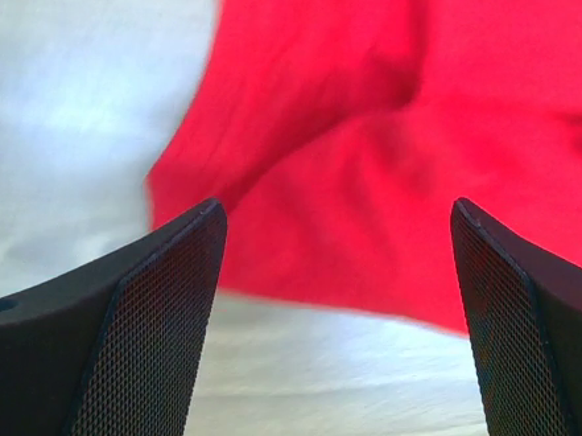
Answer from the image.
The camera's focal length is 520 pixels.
Is the red cloth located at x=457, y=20 located at the right of the gripper, in this picture? Answer yes or no.
Yes.
Along the direction of approach, how far does the red cloth lie ahead of the tips? Reply in plain English.
About 0.126 m, forward only.
